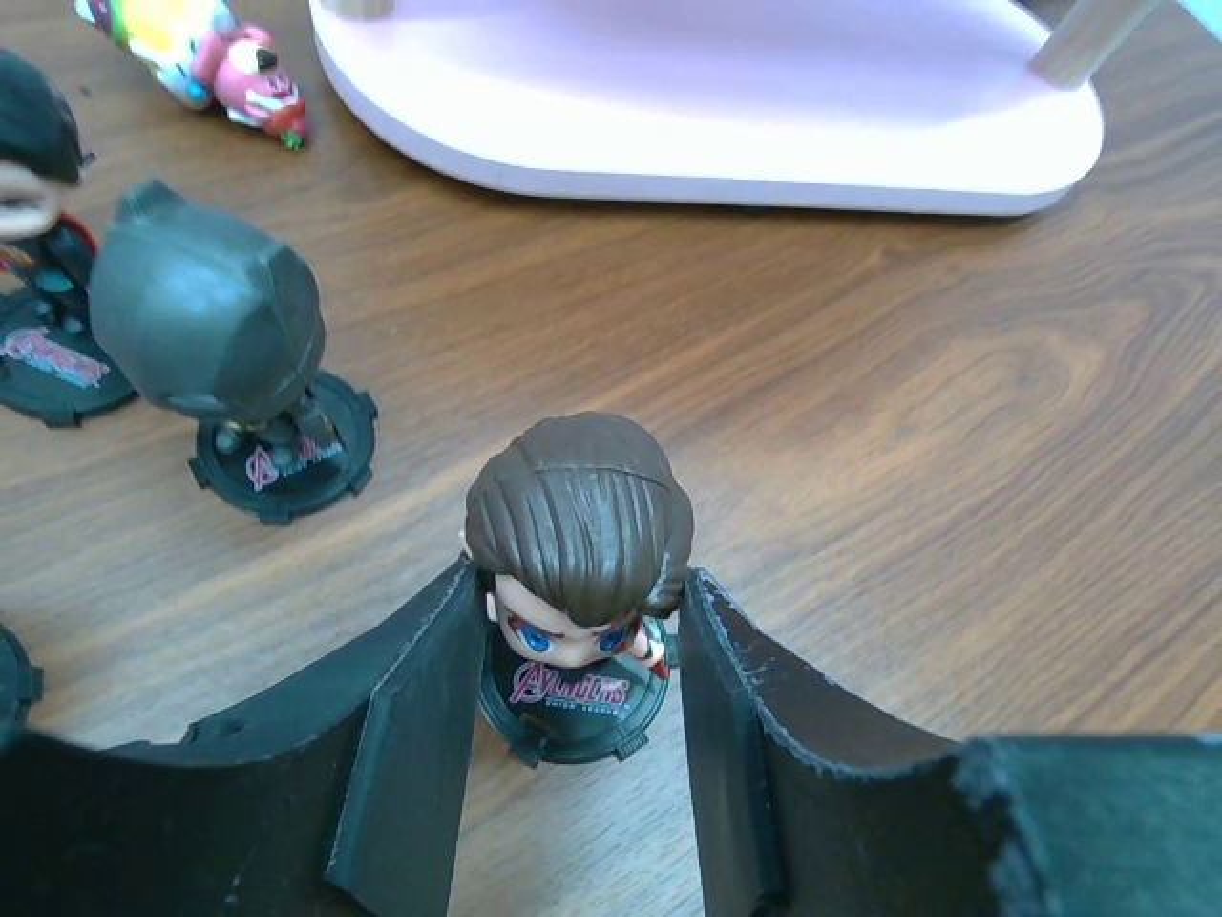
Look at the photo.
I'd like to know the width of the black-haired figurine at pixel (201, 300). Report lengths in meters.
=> 0.046 meters.
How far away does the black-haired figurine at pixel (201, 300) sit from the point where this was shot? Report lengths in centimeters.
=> 15.7 centimeters.
